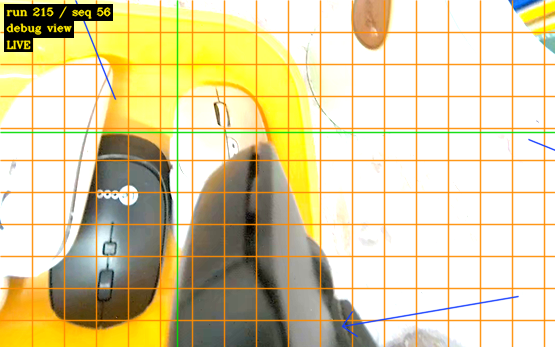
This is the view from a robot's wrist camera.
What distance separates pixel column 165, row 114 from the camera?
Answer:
~23.1 cm
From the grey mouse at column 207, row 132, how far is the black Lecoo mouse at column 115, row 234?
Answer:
~7.1 cm
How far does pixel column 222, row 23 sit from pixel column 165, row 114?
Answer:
~7.5 cm
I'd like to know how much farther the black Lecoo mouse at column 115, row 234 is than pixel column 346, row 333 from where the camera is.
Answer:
~10.7 cm
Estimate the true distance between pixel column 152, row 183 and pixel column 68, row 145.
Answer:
~4.5 cm
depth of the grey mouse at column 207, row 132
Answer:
~20.8 cm
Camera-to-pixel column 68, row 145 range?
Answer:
~17.2 cm
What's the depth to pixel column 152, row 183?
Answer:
~19.6 cm
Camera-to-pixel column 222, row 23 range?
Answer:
~18.8 cm
